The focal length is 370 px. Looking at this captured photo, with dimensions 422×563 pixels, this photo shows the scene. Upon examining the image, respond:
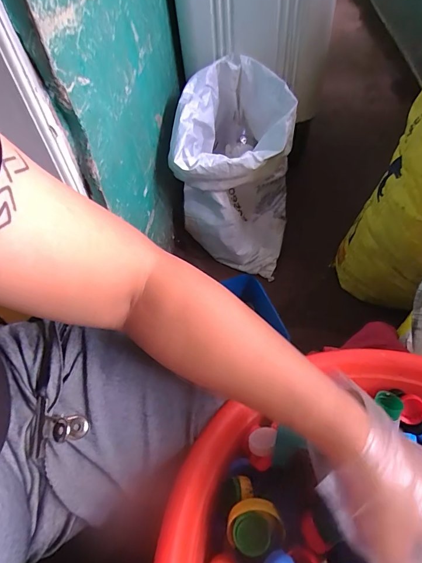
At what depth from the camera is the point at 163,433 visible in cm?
35.4

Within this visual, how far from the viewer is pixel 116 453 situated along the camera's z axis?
34.0cm

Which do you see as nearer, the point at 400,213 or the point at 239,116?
the point at 400,213

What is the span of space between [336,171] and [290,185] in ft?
0.651

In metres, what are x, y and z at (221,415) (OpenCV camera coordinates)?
(0.012, 0.135, 0.382)

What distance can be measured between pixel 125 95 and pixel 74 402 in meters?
0.480

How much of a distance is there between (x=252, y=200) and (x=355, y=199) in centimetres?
67.7

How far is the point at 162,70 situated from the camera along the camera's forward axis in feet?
2.510

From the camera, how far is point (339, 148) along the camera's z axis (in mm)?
1181

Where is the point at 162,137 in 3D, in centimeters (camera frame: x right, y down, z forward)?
(-10.8, -32.4, 82.0)

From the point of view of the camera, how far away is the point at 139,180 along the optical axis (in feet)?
2.292

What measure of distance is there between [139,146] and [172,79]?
257 mm

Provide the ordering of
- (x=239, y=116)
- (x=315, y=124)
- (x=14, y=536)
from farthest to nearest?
(x=315, y=124) > (x=239, y=116) > (x=14, y=536)

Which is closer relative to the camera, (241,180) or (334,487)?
(334,487)

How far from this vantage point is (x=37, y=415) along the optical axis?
1.080ft

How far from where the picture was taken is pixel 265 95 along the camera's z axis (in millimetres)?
819

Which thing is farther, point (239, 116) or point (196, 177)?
point (239, 116)

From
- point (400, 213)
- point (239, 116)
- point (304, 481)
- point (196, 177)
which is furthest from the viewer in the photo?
point (239, 116)

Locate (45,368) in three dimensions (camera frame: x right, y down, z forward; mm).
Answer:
(-143, 75, 333)

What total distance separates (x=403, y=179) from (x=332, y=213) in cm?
91.9

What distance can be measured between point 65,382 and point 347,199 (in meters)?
1.357

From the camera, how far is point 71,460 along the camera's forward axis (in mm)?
329

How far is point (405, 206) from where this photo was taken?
626 mm
